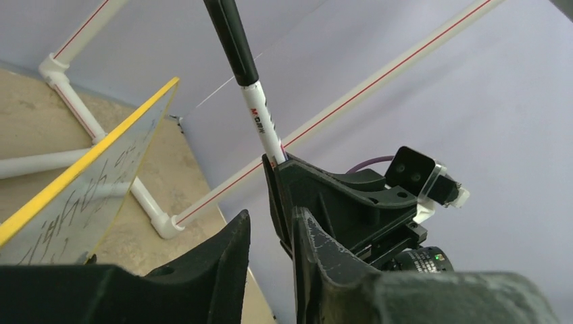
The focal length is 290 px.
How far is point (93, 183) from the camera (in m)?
0.214
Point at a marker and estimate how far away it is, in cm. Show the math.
Pixel: (235, 43)
Edges: (238, 84), (258, 75)
Apparent size = sqrt((258 - 238)**2 + (84 - 75)**2) = 22 px
True size ~ 1.0 cm
Depth = focal length * true size / apparent size = 290 * 1.0 / 22 = 13.2 cm
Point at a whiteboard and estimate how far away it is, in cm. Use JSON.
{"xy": [53, 233], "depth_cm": 18.1}
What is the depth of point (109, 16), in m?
0.505
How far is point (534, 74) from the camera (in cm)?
62.2
